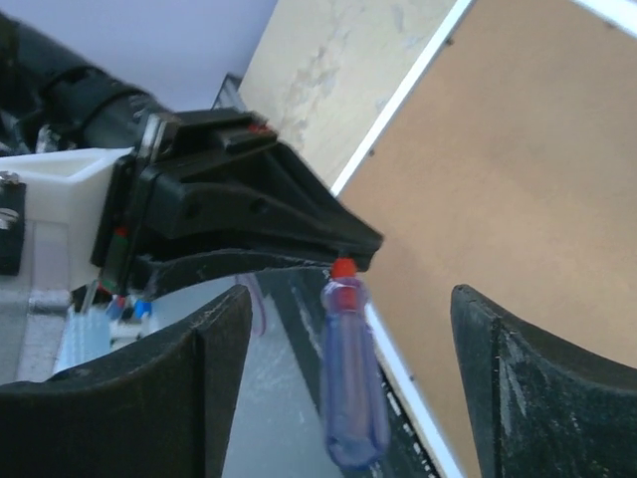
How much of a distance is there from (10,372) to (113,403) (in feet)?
0.27

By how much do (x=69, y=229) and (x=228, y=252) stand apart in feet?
0.21

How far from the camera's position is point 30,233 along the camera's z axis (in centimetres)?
13.1

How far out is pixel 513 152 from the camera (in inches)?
13.11

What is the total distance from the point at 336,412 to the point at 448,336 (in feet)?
0.85

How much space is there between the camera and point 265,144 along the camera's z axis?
22.9cm

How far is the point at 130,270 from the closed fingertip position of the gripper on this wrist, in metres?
0.09

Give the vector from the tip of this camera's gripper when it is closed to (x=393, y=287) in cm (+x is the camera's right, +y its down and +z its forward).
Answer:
(6.3, 3.0, 27.6)

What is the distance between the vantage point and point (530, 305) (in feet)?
1.01

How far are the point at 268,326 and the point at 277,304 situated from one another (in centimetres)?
3.6

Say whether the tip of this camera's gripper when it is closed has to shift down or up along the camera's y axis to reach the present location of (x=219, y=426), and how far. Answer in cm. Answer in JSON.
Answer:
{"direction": "down", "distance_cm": 3.2}

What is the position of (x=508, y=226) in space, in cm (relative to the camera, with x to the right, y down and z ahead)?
(15.0, -1.0, 33.0)

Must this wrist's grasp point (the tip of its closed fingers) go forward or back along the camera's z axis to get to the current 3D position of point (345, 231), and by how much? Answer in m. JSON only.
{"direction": "forward", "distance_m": 0.078}

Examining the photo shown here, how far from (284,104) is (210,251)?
0.49 metres

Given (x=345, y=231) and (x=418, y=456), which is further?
(x=418, y=456)

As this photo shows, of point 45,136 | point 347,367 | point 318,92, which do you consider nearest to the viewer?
point 347,367

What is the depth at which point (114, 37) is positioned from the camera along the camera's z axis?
2.265 ft

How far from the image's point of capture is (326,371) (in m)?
0.15

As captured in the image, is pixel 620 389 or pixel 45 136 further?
pixel 45 136

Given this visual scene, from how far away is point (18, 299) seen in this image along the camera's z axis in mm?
117

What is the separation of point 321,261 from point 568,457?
166 millimetres

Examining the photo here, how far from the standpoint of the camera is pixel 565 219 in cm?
29.4

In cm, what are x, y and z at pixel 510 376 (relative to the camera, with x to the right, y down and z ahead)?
(4.2, 3.0, 9.0)

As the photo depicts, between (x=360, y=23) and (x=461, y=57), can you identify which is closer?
(x=461, y=57)

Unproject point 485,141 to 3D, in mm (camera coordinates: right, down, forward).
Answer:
(141, -82, 356)

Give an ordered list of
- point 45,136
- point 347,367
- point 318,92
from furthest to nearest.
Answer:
point 318,92
point 45,136
point 347,367

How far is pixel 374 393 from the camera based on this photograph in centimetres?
14.0
